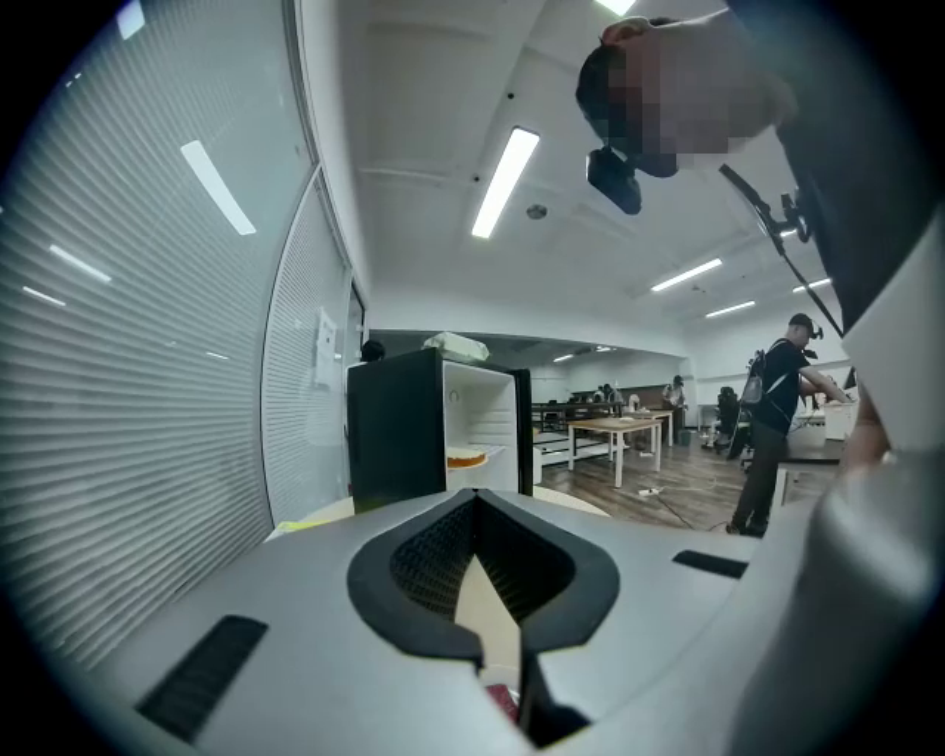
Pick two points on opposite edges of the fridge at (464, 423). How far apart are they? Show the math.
Real size ~ 56.5 cm
Opposite edges: (346, 434), (529, 418)
Apparent size = sqrt((529 - 346)**2 + (434 - 418)**2) = 184 px
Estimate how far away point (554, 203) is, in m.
2.41
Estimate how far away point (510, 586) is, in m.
0.07
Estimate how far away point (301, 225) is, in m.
0.84
